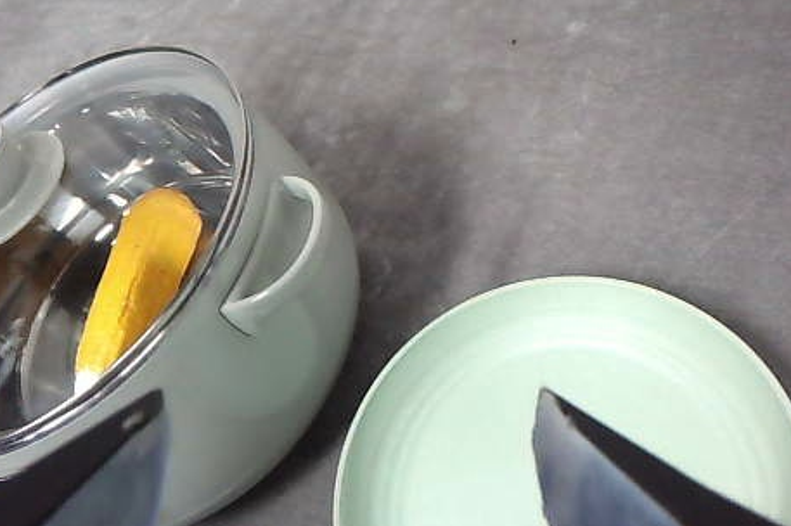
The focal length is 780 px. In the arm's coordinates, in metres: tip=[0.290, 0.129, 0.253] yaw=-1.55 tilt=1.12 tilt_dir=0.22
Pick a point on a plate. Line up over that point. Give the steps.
Plate: at (478, 443)
Going straight down, the gripper lands: below the picture
Error right in the picture ≈ -0.029 m
Error up in the picture ≈ 0.109 m
Picture right, in the arm's axes = (cos(yaw), sin(yaw)) = (cos(-1.55), sin(-1.55)) = (0.021, -1.000)
Picture up, in the arm's axes = (-sin(yaw), cos(yaw)) = (1.000, 0.021)
Move = error right * picture right + error up * picture up = -0.029 * (0.021, -1.000) + 0.109 * (1.000, 0.021) = (0.108, 0.031) m
Goal = tip + move = (0.290, 0.129) + (0.108, 0.031) = (0.398, 0.160) m
Length of the move = sqrt(0.108^2 + 0.031^2) = 0.112 m
Already lined up (within 0.02 m)? 0.112 >= 0.02, so no
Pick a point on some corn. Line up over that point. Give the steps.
Corn: at (142, 277)
Going straight down, the gripper lands: below the picture
Error right in the picture ≈ -0.189 m
Error up in the picture ≈ 0.204 m
Picture right, in the arm's axes = (cos(yaw), sin(yaw)) = (cos(-1.55), sin(-1.55)) = (0.021, -1.000)
Picture up, in the arm's axes = (-sin(yaw), cos(yaw)) = (1.000, 0.021)
Move = error right * picture right + error up * picture up = -0.189 * (0.021, -1.000) + 0.204 * (1.000, 0.021) = (0.200, 0.193) m
Goal = tip + move = (0.290, 0.129) + (0.200, 0.193) = (0.490, 0.322) m
Length of the move = sqrt(0.200^2 + 0.193^2) = 0.278 m
Already lined up (within 0.02 m)? 0.278 >= 0.02, so no
